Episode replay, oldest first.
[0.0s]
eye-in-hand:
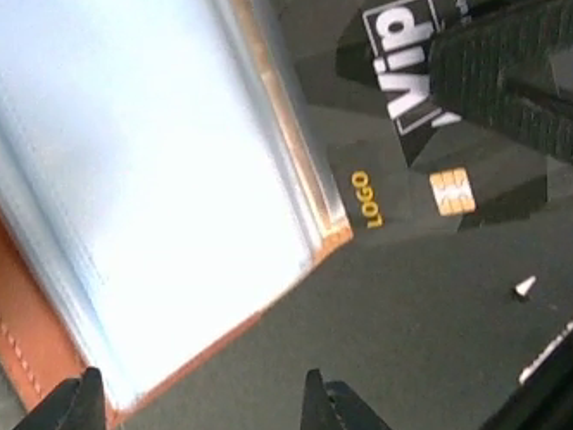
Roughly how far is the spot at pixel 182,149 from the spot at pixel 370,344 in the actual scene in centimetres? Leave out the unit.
8.9

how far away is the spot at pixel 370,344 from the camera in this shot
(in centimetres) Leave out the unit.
20.5

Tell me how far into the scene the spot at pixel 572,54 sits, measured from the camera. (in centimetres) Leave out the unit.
26.4

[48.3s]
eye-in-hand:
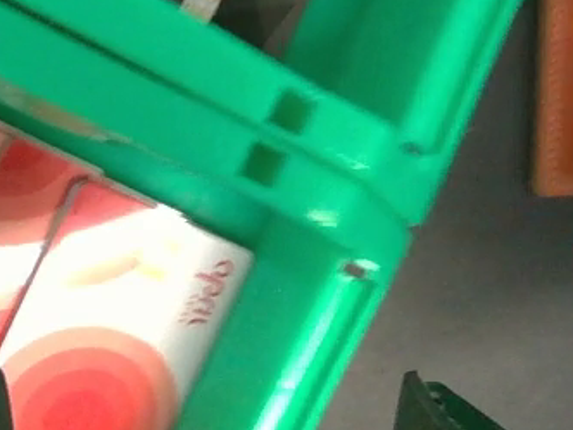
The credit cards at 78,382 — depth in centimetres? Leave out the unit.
17.0

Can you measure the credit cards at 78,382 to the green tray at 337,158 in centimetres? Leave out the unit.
9.5

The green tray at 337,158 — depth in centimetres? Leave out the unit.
12.0

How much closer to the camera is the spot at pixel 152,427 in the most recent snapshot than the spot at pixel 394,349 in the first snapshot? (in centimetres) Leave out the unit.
2.8

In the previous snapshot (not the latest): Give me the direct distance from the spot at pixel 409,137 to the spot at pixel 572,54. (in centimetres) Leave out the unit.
13.4

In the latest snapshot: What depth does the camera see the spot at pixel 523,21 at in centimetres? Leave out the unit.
21.2

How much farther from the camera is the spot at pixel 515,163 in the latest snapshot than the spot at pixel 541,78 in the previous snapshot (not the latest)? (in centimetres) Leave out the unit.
7.1

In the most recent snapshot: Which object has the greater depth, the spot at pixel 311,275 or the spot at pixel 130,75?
spot at pixel 311,275

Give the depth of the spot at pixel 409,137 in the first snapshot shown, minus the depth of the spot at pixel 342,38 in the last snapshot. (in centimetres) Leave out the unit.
-2.9

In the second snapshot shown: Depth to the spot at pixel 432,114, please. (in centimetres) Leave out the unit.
15.8

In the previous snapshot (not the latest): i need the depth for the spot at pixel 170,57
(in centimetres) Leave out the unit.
14.7

